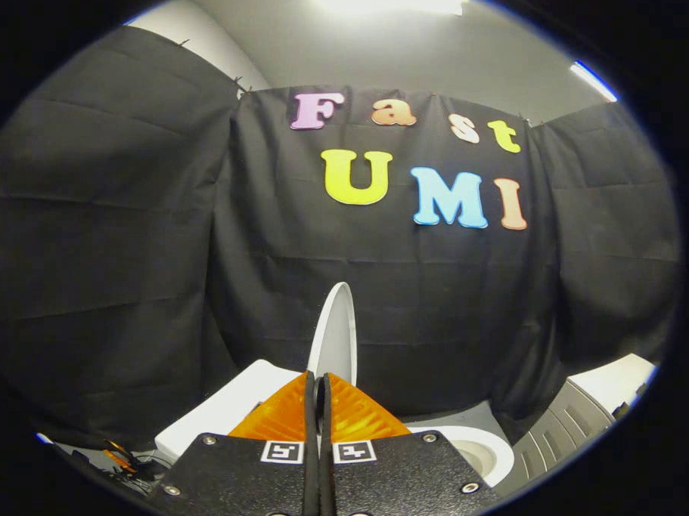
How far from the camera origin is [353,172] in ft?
3.535

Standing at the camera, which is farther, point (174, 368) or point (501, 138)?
point (501, 138)

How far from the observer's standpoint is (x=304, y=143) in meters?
1.079

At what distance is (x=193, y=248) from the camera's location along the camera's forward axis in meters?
0.870

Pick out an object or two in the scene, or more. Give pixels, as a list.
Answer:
- toilet bowl (483, 449)

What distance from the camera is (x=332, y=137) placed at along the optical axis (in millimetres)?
1092

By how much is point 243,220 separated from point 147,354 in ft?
2.458

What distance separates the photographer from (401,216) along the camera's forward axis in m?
1.056

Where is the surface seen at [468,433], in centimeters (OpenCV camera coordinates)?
(33.4, 49.3, 40.9)

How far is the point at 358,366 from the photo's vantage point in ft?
3.313

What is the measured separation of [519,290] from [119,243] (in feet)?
5.614

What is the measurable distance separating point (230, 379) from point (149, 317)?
1.927ft

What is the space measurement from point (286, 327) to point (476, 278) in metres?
0.899

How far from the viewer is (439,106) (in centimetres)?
110.6

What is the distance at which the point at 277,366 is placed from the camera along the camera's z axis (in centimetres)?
99.6

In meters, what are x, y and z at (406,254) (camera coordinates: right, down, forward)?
(0.267, -0.017, 1.041)

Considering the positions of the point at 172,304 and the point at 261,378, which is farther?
the point at 172,304
